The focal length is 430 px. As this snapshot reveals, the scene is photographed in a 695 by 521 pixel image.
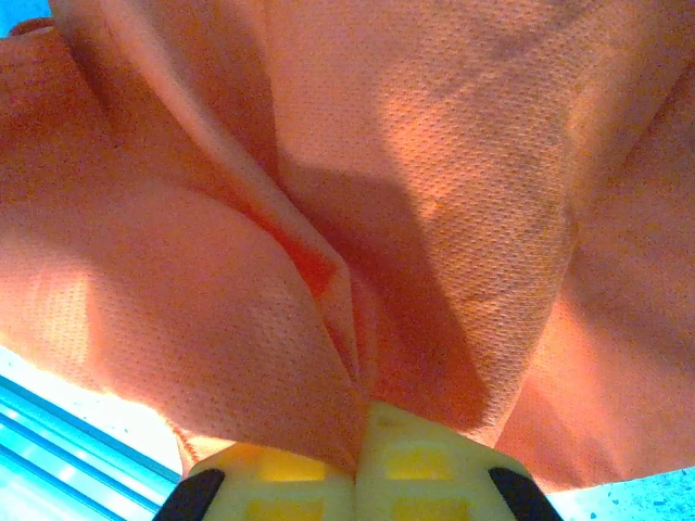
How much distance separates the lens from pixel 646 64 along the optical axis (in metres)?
0.091

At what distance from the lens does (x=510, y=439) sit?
161 millimetres

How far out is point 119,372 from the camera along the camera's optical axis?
6.8 cm

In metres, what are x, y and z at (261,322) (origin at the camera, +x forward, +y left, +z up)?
(0.072, 0.015, -0.010)

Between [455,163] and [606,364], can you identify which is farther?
[606,364]

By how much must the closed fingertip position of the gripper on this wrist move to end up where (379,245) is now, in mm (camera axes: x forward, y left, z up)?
(6, -6, 39)

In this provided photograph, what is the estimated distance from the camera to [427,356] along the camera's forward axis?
0.349 ft

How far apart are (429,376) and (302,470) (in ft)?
0.168

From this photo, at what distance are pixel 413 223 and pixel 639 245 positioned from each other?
0.074 meters

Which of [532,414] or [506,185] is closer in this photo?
[506,185]

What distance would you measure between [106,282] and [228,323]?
0.025 m

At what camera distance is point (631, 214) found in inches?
4.59

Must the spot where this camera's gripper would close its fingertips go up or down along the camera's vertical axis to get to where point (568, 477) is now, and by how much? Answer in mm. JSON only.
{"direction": "down", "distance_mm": 44}

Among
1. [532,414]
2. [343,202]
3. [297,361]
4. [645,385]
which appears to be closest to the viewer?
[297,361]

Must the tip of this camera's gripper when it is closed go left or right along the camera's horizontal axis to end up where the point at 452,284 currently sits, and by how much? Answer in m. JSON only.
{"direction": "right", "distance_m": 0.022}

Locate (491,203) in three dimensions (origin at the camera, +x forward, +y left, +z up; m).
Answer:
(0.087, -0.029, 0.013)

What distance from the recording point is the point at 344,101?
0.291ft

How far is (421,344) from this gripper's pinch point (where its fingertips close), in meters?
0.026

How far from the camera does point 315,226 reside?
0.104 m

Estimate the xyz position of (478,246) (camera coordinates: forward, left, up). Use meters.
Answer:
(0.090, -0.028, 0.004)

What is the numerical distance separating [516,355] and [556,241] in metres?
0.028

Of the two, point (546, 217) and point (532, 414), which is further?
point (532, 414)

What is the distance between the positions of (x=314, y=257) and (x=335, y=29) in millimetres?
48

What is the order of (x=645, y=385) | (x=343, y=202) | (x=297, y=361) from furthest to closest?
(x=645, y=385)
(x=343, y=202)
(x=297, y=361)

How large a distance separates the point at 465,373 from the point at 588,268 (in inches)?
2.15

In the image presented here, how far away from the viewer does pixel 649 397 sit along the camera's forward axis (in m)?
0.134

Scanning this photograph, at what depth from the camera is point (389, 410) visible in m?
0.083
